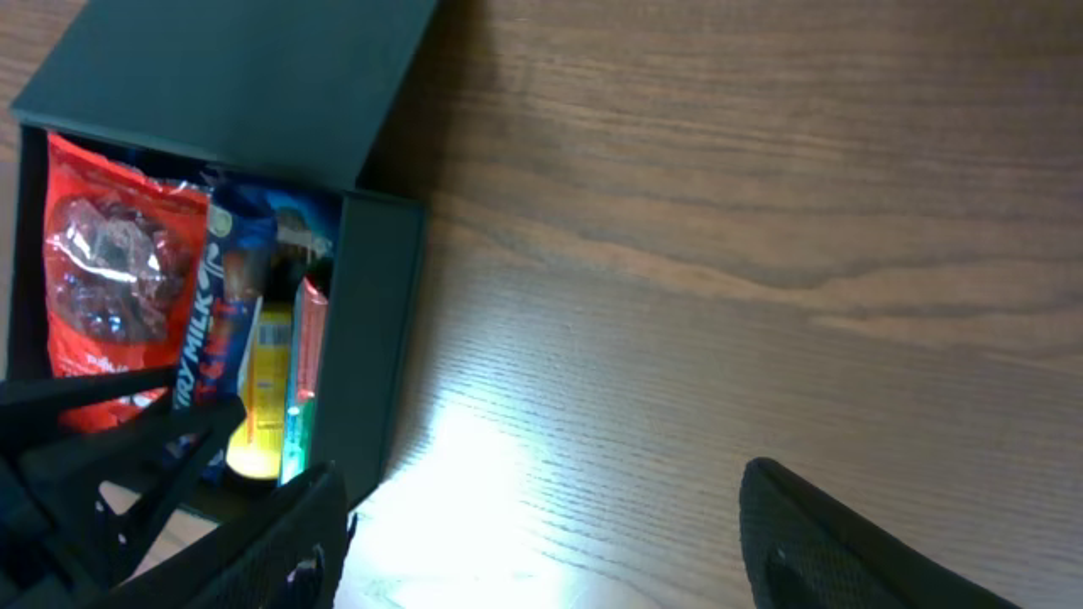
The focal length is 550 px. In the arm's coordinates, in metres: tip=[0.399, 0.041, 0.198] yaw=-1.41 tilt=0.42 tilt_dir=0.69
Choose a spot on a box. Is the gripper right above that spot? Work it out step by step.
Box: at (246, 85)
Where the gripper would land: (623, 339)
Error right in the picture ~ -0.178 m
Error up in the picture ~ 0.126 m
Picture right, in the arm's axes = (cos(yaw), sin(yaw)) = (cos(-1.41), sin(-1.41)) = (0.160, -0.987)
Picture up, in the arm's axes = (-sin(yaw), cos(yaw)) = (0.987, 0.160)
Move = error right * picture right + error up * picture up = -0.178 * (0.160, -0.987) + 0.126 * (0.987, 0.160) = (0.096, 0.196) m
Target = tip + move = (0.399, 0.041) + (0.096, 0.196) = (0.495, 0.237) m
Length of the move = sqrt(0.096**2 + 0.196**2) = 0.218 m
Lined up (within 0.02 m)? 0.218 >= 0.02, so no
